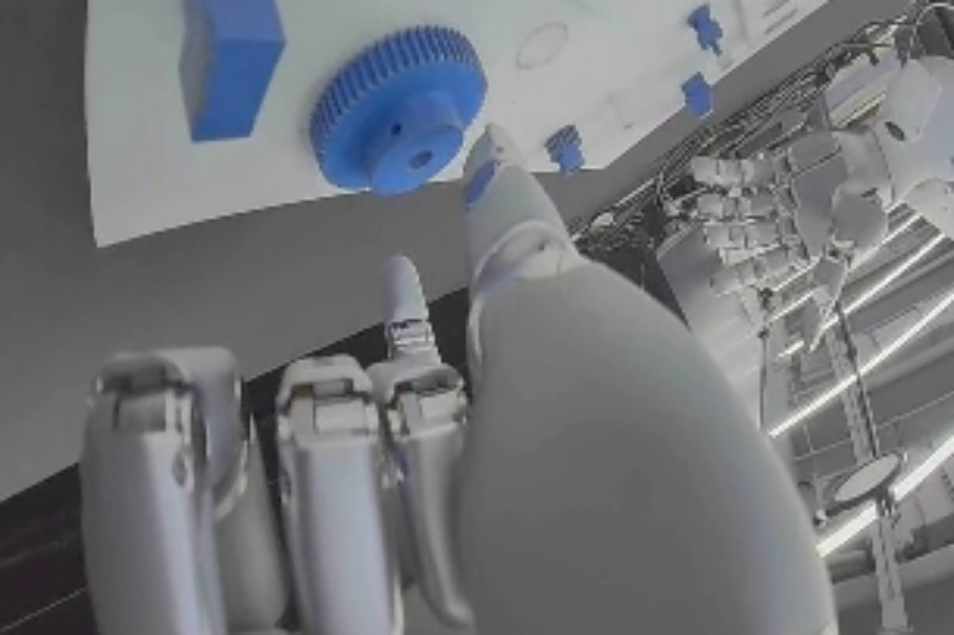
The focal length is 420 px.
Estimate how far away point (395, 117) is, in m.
0.12
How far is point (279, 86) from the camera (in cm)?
9.4
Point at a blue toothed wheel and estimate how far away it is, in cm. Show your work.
Position in the image: (392, 117)
Edge pixels: (329, 179), (467, 42)
Size in the image = sqrt((467 - 329)^2 + (179 - 42)^2) = 194 px
Real size: about 5.5 cm
Depth = focal length * real size / size in the image = 420 * 5.5 / 194 = 11.9 cm
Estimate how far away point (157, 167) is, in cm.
8.8
